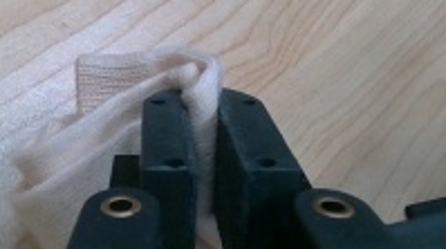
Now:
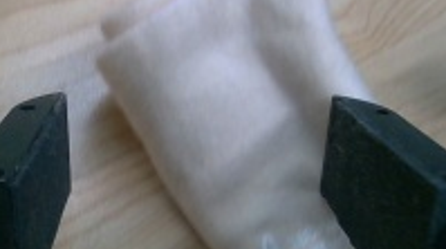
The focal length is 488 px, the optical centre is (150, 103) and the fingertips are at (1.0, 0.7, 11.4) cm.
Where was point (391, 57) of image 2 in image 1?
[295, 76]
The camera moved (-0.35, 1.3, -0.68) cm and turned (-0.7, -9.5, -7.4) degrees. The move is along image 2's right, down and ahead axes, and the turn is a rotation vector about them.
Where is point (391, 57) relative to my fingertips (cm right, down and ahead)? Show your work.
Match in image 1: (295, 76)
Lens distortion: small
Without the rotation = (295, 76) rotated by (0.7, 9.5, 7.4) degrees = (391, 94)
Parallax in y = 94 - 57 = 37 px
Pixels from centre = 94 - 103 = -9 px
Depth = (focal length * move down - pixels from centre * move ahead) / parallax = (488 * 1.3 - (-9) * (-0.68)) / 37 = (634.4 - 6.12) / 37 = 628.28 / 37 = 17.0 cm
Right of the camera = (x - centre x) * depth / focal length = (391 - 150) * 17.0 / 488 = 8.4 cm
Down from the camera = (y - centre y) * depth / focal length = (57 - 103) * 17.0 / 488 = -1.6 cm
Offset = (right, down, depth) - fingertips = (8.4, -1.6, 17.0) - (1.0, 0.7, 11.4) = (7.4, -2.3, 5.6) cm
Is that point where the fingertips would close? no
